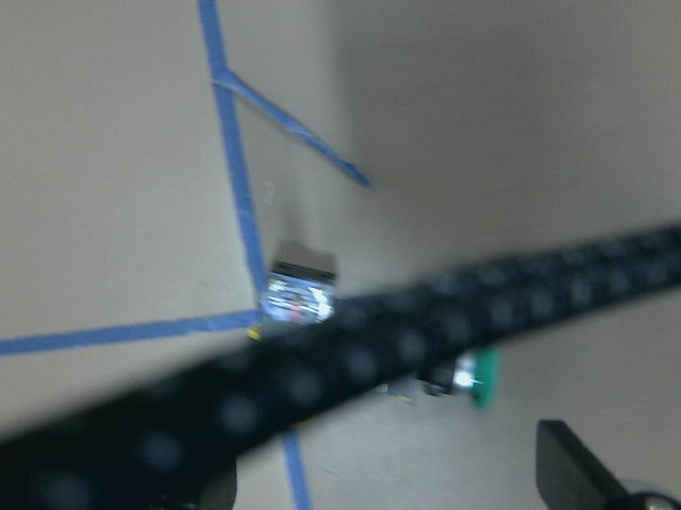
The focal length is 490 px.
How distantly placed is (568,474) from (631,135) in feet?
0.604

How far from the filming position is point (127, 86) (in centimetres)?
25.1

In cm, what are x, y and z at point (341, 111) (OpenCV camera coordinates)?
(-0.1, -7.3, 24.5)

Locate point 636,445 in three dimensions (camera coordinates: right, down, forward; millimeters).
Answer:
(155, 100, 259)

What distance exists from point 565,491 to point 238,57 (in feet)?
0.742

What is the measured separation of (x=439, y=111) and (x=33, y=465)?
212 mm

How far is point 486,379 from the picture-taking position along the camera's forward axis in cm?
24.8

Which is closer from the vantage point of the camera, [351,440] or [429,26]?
[429,26]

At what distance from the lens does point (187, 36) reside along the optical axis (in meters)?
0.245

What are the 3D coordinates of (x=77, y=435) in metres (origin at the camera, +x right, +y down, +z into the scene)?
(-0.074, 0.050, 0.137)

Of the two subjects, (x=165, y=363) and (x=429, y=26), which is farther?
(x=165, y=363)

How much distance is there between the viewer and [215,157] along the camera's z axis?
0.830 feet

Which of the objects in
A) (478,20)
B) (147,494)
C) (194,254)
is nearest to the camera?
(147,494)

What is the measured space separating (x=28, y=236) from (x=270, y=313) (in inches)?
5.45

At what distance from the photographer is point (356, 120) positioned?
245mm

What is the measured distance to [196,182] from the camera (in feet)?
0.838

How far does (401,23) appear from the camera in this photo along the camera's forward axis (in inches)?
9.31

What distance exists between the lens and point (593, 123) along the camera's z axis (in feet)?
0.778

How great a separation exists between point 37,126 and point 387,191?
186 millimetres

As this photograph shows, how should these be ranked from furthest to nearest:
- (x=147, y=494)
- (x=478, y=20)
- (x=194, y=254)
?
(x=194, y=254), (x=478, y=20), (x=147, y=494)

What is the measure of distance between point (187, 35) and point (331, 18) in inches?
2.83

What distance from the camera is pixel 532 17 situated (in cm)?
23.2
